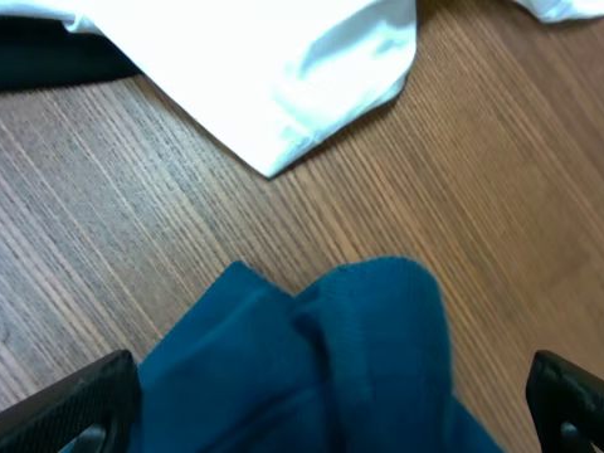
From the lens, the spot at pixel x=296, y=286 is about 148 mm away.
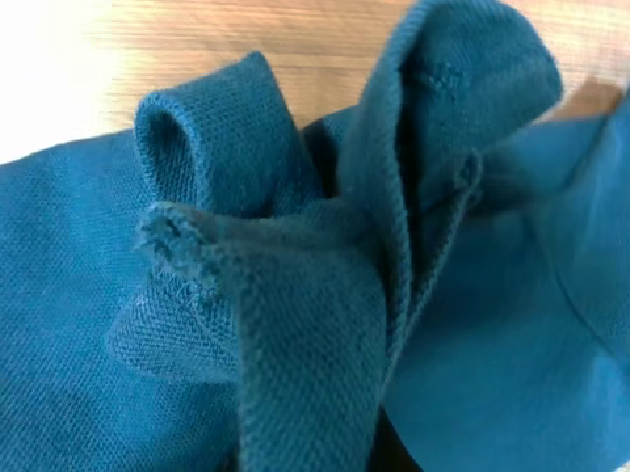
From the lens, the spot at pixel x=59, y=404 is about 113 mm away.
